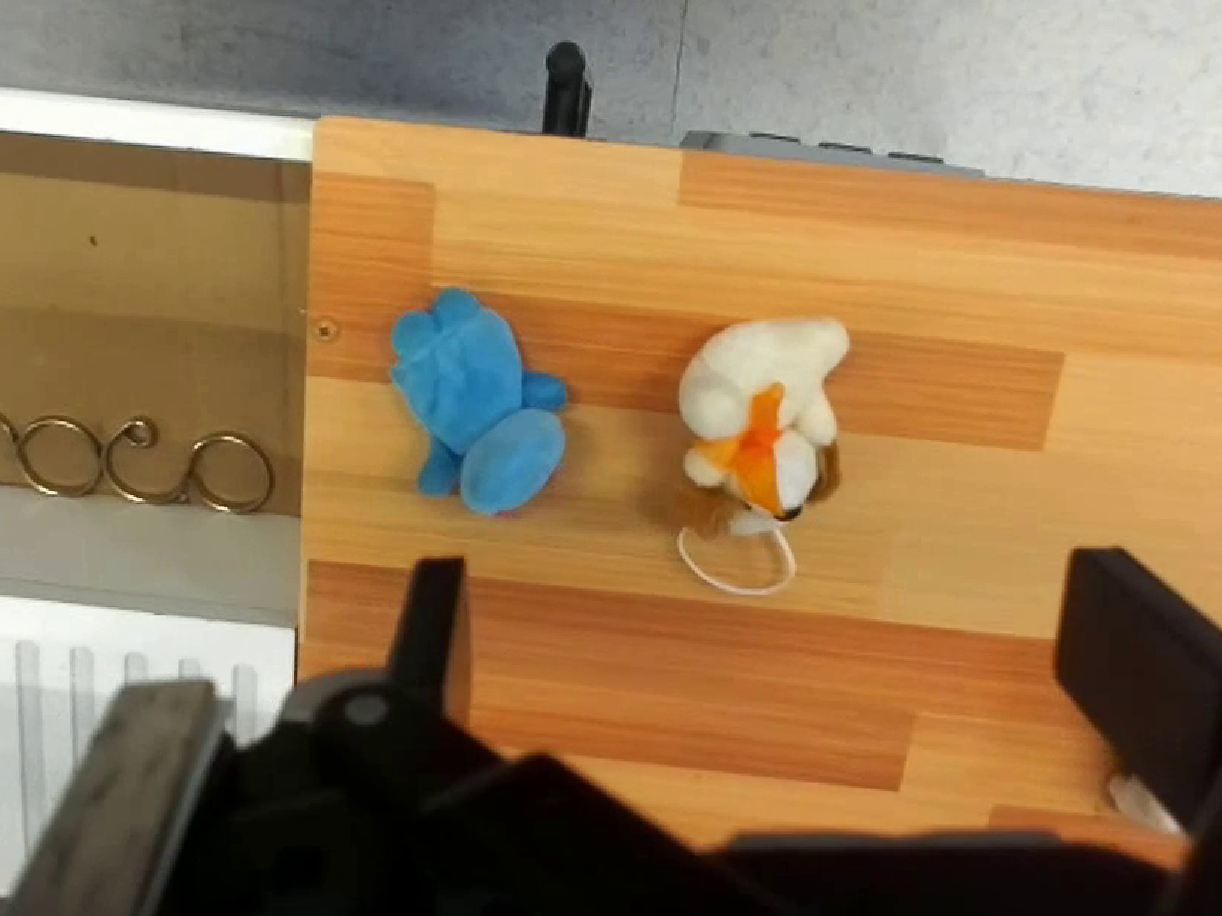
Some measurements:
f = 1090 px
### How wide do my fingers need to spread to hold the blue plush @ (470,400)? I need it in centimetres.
4.6 cm.

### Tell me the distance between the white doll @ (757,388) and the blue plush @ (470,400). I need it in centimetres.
8.7 cm.

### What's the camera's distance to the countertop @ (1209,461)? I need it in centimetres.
35.3 cm.

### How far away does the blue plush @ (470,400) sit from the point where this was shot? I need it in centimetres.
32.3 cm.

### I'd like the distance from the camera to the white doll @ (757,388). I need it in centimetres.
33.4 cm.

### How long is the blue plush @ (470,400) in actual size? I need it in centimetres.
7.0 cm.

